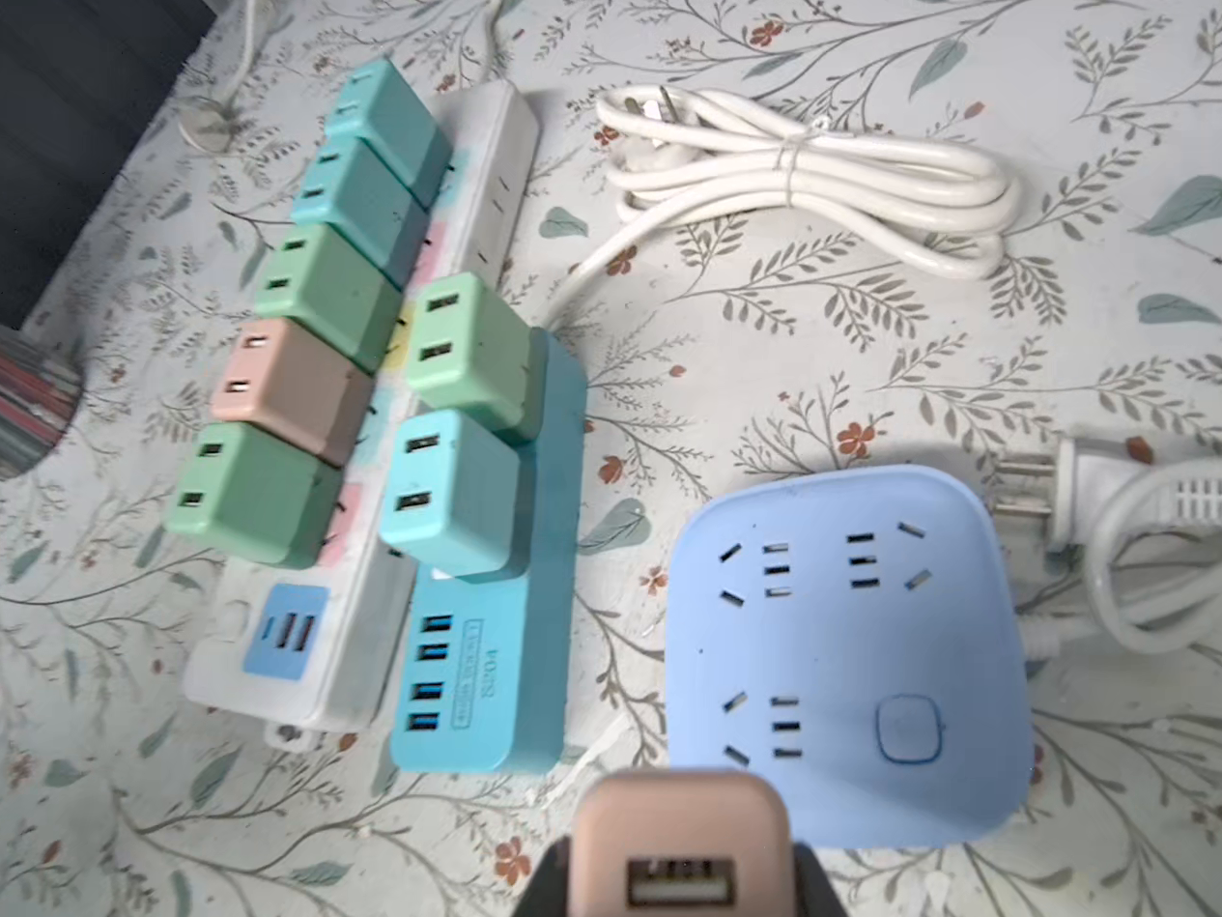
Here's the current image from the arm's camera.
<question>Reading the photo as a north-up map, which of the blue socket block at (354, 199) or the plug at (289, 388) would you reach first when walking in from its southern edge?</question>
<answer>The plug.</answer>
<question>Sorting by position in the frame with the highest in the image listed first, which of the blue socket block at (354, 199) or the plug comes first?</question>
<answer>The blue socket block.</answer>
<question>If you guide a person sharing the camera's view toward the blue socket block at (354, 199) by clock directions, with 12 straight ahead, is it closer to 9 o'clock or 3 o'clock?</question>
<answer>9 o'clock.</answer>
